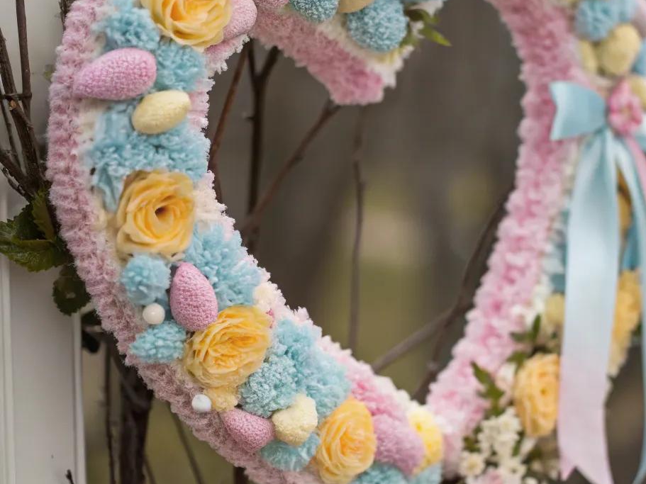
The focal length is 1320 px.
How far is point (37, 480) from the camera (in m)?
0.678
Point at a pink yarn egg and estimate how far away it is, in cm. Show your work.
Location: (117, 75)
Opposite edges: (74, 86), (156, 64)
Span in the image = sqrt((156 - 74)^2 + (86 - 64)^2) = 85 px
Physical span: about 3.8 cm
Depth = focal length * physical span / span in the image = 1320 * 3.8 / 85 = 59.0 cm
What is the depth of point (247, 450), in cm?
64.4
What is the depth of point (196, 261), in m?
0.623
